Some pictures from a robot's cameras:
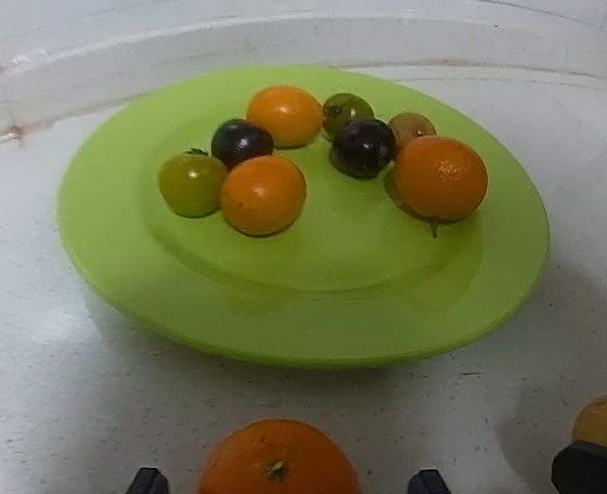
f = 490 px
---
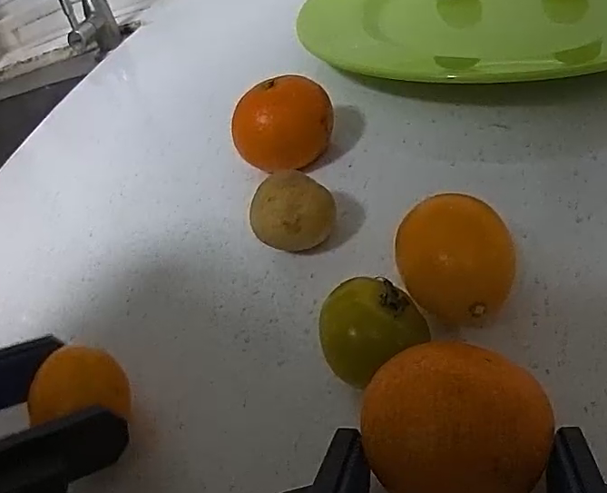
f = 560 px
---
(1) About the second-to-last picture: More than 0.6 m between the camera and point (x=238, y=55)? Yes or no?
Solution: no
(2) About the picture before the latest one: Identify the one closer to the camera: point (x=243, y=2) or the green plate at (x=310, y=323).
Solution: green plate at (x=310, y=323)
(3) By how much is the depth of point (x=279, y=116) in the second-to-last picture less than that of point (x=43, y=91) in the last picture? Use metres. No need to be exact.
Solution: 0.25
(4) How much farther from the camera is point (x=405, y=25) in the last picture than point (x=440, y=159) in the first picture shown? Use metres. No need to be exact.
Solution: 0.09
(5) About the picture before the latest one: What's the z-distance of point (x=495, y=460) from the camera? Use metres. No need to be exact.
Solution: 0.14
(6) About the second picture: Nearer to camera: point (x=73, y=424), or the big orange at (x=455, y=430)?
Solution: big orange at (x=455, y=430)
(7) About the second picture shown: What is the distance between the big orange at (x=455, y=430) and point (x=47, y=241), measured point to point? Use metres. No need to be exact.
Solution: 0.23
